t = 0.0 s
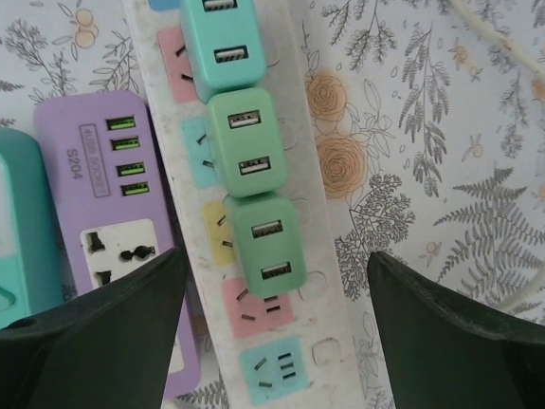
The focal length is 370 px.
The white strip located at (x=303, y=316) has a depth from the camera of 207 mm.
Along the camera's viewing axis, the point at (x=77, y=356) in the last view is 71 mm out.
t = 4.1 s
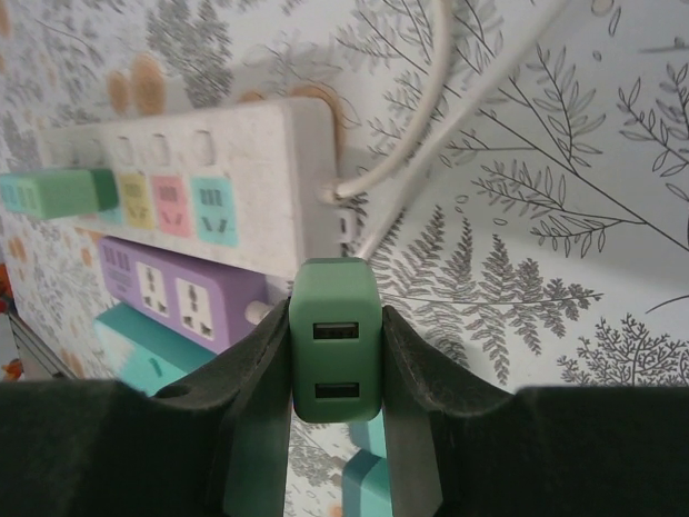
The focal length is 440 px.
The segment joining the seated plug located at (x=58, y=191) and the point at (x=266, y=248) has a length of 150 mm.
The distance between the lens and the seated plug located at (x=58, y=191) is 257 mm.
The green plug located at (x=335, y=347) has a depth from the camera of 117 mm.
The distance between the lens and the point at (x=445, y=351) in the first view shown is 78 mm.
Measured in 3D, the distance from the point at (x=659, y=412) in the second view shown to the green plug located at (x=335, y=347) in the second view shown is 88 mm.
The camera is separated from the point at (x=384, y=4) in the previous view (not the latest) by 226 mm.
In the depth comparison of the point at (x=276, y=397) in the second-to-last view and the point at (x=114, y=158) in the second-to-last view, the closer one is the point at (x=114, y=158) in the second-to-last view.
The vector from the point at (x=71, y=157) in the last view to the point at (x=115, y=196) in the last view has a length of 71 mm.
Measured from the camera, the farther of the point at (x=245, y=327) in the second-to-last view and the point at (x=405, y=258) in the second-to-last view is the point at (x=405, y=258) in the second-to-last view.
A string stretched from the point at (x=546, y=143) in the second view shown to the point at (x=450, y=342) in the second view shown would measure 89 mm.
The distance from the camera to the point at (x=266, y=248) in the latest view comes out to 201 mm.
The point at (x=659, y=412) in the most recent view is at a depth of 34 mm.
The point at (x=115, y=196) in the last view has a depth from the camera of 283 mm.
